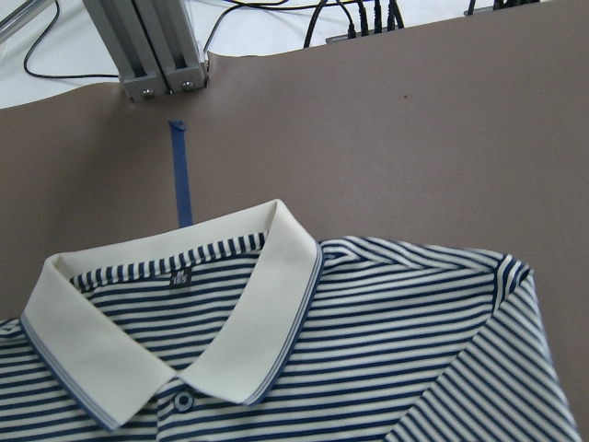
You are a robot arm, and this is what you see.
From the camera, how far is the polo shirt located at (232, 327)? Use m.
0.258

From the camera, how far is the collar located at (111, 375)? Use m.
0.247

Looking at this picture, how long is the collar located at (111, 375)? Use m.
0.168

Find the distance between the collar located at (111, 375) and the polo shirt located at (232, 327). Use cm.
7.4

